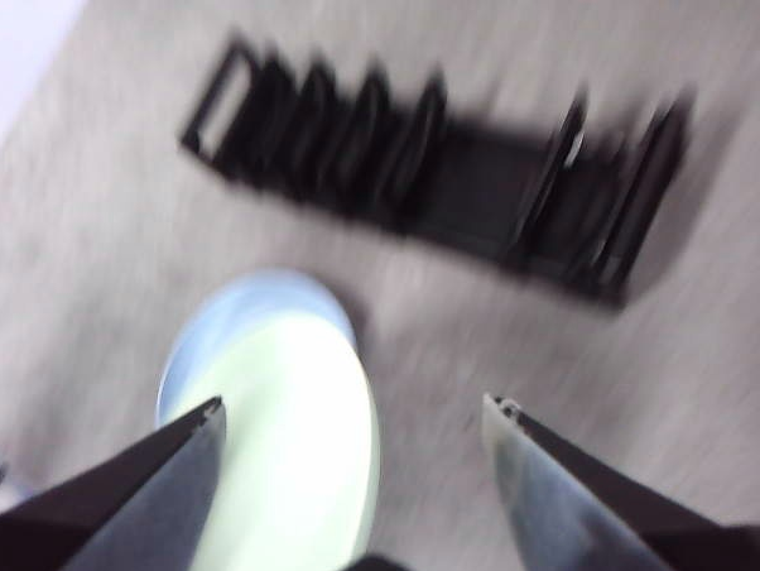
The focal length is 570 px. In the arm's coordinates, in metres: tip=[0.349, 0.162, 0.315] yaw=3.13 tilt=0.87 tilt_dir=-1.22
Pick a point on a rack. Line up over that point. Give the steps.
Rack: at (458, 177)
Where the gripper would land: (533, 509)
Offset right in the picture ≈ -0.028 m
Offset up in the picture ≈ 0.262 m
Picture right, in the arm's axes = (cos(yaw), sin(yaw)) = (cos(3.13), sin(3.13)) = (-1.000, 0.012)
Picture up, in the arm's axes = (-sin(yaw), cos(yaw)) = (-0.012, -1.000)
Move = offset right × picture right + offset up × picture up = -0.028 × (-1.000, 0.012) + 0.262 × (-0.012, -1.000) = (0.025, -0.262) m
New position = tip + move = (0.349, 0.162) + (0.025, -0.262) = (0.374, -0.100) m
Length of the move = √(0.025² + (-0.262)²) = 0.263 m
Lined up before moving (within 0.02 m)? 0.263 ≥ 0.02, so no
